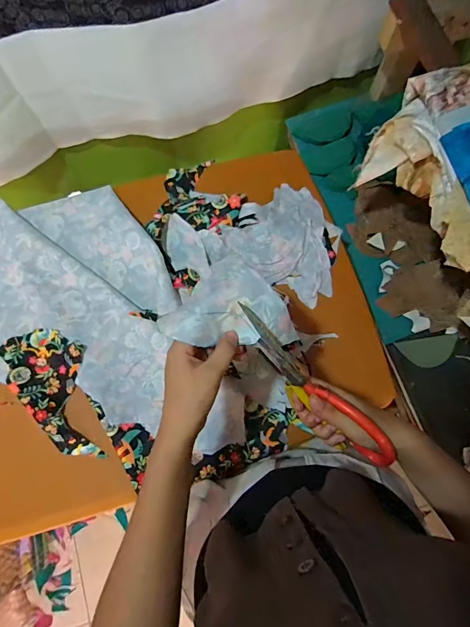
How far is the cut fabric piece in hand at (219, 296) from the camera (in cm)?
38.1
